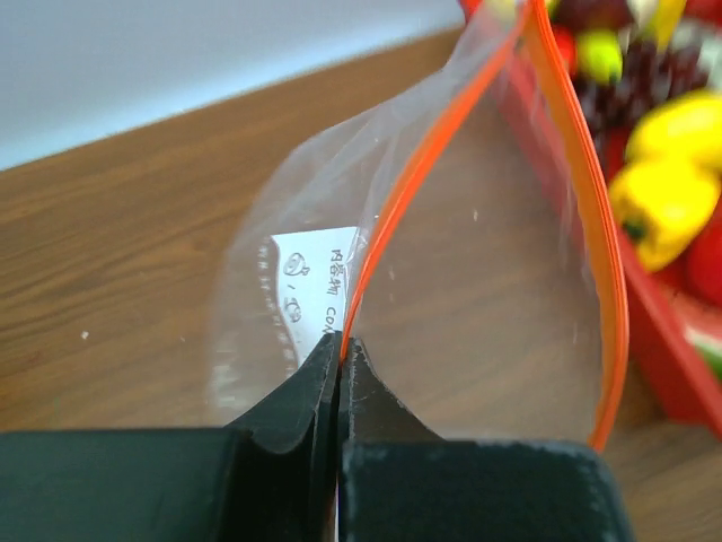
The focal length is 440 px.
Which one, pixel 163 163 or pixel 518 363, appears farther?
pixel 163 163

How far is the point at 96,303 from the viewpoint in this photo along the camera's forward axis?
1.261 ft

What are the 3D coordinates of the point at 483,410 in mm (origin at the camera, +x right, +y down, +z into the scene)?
(88, 104, 336)

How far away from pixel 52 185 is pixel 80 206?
0.140ft

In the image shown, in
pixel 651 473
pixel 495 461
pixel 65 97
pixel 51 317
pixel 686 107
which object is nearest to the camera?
pixel 495 461

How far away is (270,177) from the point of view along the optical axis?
421 mm

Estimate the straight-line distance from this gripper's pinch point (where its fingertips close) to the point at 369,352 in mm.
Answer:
212

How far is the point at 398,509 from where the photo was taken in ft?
0.099

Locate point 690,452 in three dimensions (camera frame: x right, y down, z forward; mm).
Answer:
(236, 130, 318)

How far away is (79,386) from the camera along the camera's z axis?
1.176 feet

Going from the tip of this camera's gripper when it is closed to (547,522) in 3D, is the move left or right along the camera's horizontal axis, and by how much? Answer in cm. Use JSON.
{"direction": "right", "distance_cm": 2.0}

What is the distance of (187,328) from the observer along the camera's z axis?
372 mm

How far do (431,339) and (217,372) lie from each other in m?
0.177

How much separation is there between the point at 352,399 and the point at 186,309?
32.4 cm

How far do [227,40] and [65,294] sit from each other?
0.285 metres

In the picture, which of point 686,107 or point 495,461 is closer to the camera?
point 495,461

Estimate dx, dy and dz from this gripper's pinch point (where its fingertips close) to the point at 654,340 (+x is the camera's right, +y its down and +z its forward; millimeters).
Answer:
(193, 18, 133)

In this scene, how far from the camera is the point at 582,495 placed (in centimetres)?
3.1

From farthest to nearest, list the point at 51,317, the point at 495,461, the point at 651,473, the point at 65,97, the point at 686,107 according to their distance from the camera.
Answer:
the point at 65,97 > the point at 51,317 > the point at 686,107 > the point at 651,473 > the point at 495,461

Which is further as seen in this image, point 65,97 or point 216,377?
point 65,97

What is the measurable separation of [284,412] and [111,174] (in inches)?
17.36

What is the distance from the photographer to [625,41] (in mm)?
363

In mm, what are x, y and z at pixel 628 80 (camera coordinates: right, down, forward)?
(220, -163, 367)

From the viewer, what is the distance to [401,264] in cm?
38.3

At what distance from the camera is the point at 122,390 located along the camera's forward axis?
0.356 m

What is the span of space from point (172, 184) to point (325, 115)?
0.166 m

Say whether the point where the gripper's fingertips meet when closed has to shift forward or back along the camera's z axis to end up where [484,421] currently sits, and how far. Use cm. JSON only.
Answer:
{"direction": "forward", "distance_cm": 18.5}
